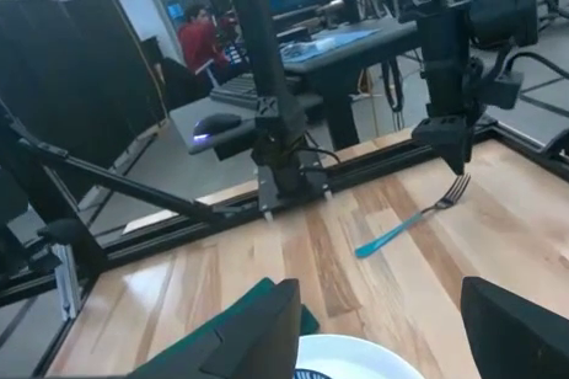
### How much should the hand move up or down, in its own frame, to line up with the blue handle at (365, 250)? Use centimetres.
16.7 down

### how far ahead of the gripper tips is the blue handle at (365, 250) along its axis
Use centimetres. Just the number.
39.4

